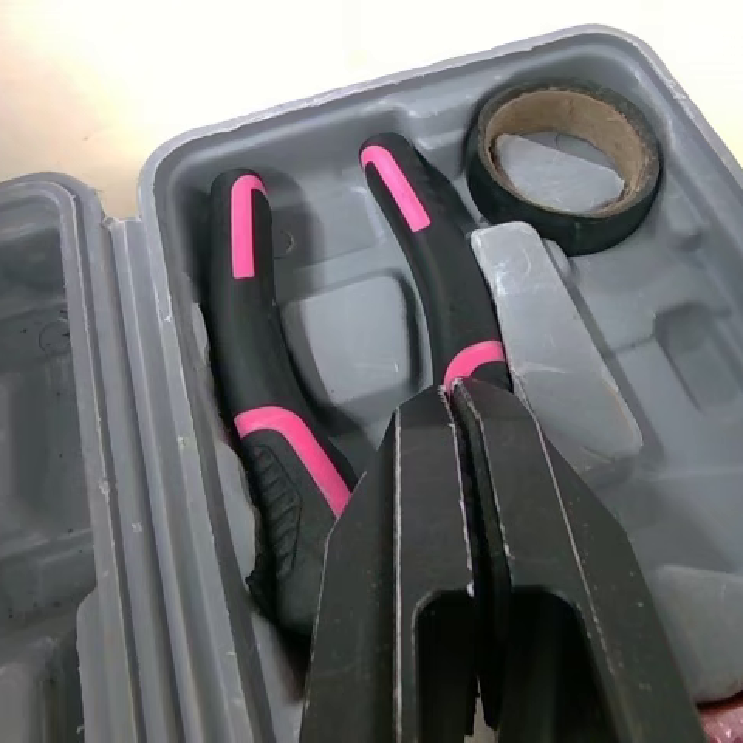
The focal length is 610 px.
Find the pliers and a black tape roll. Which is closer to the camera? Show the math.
Pliers: at (301, 479), depth ≈ 9.2 cm
Black tape roll: at (588, 112), depth ≈ 12.5 cm
Compare the depths: 9.2 < 12.5
Answer: pliers
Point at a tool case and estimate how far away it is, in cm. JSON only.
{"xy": [76, 514], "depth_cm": 10.5}
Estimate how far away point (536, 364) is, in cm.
10.1
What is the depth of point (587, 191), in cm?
12.3
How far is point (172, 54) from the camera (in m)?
0.163
